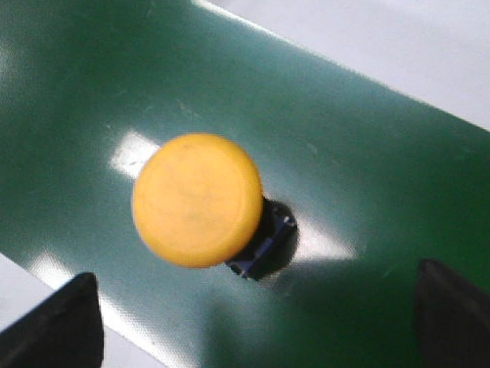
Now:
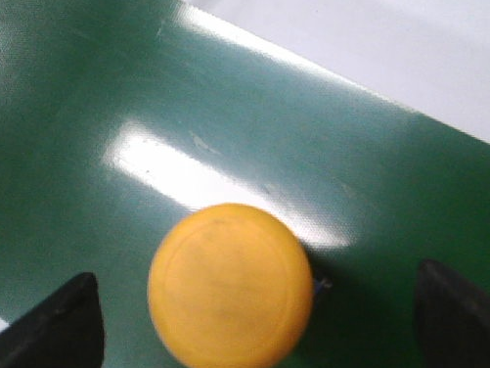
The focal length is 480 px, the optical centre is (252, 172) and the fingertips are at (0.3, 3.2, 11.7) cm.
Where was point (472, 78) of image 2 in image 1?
[464, 71]
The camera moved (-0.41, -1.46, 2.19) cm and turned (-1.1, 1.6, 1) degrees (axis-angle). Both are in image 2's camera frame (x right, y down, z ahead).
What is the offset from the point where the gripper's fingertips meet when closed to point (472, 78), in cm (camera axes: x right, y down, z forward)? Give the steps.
In image 1: (464, 71)
Lens distortion: small
Corrected for the turn = (464, 71) rotated by (1.1, -1.6, -1) degrees = (447, 59)
Shift in x = 447 − 472 = -25 px
Pixels from centre = 447 − 252 = 195 px
Depth = (focal length × move right − pixels from centre × move ahead) ÷ shift = (480 × (-0.41) − 195 × 2.19) ÷ (-25) = (-196.8 − 427.05) ÷ (-25) = -623.85 ÷ (-25) = 25.0 cm
Right of the camera = (x − centre x) × depth ÷ focal length = (472 − 252) × 25.0 ÷ 480 = 11.5 cm
Down from the camera = (y − centre y) × depth ÷ focal length = (78 − 172) × 25.0 ÷ 480 = -4.9 cm
Offset = (right, down, depth) − fingertips = (11.5, -4.9, 25.0) − (0.3, 3.2, 11.7) = (11.2, -8.1, 13.3) cm
Would closing now pinch that exact spot? no
